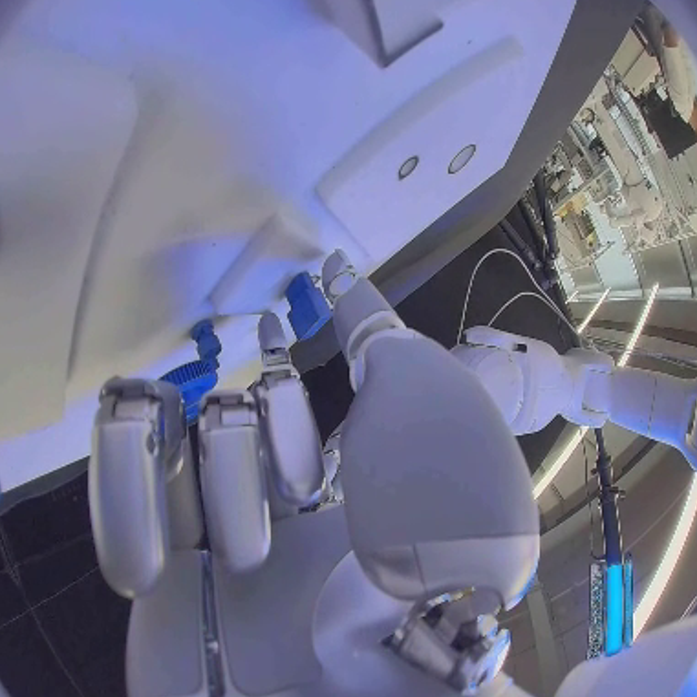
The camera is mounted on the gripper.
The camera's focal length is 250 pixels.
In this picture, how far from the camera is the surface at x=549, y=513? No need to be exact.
2.35 meters
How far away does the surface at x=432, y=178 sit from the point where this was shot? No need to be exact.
0.13 meters
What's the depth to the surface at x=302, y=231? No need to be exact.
0.11 meters
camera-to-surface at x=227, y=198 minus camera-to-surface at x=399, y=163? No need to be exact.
-0.03 meters
